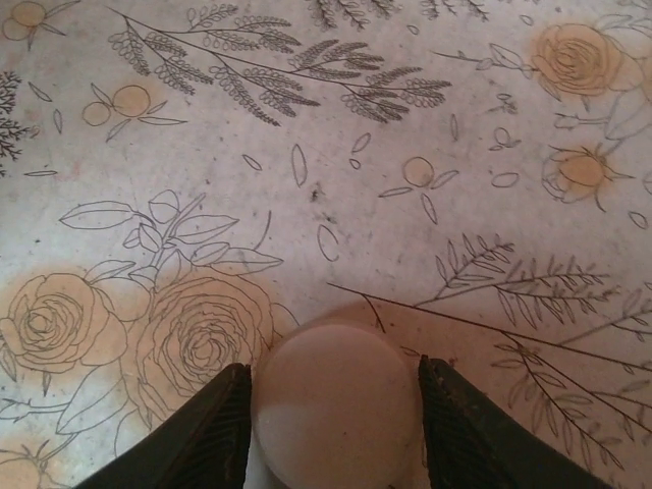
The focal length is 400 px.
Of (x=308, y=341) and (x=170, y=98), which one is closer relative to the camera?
(x=308, y=341)

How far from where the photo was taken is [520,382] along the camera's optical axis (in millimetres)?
103

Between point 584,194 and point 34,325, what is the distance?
15.8 centimetres

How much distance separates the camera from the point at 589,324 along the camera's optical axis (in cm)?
10.6

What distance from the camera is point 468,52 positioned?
0.409 ft

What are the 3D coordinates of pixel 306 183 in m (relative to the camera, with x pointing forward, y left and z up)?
(0.114, 0.006, 0.018)

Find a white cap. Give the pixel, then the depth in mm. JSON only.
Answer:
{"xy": [336, 408], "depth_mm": 91}

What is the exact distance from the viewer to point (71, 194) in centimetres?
11.3

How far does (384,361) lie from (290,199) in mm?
51

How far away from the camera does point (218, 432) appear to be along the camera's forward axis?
71 mm

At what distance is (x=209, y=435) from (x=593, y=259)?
0.108 m

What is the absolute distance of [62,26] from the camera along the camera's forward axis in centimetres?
12.5

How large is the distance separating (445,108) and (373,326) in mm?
70

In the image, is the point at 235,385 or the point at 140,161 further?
the point at 140,161

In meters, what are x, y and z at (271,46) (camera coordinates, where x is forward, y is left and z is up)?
(0.124, 0.018, 0.064)

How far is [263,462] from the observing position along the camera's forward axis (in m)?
0.098

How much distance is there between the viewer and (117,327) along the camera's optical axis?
105 millimetres

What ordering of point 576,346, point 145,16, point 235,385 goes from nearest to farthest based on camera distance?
point 235,385
point 576,346
point 145,16
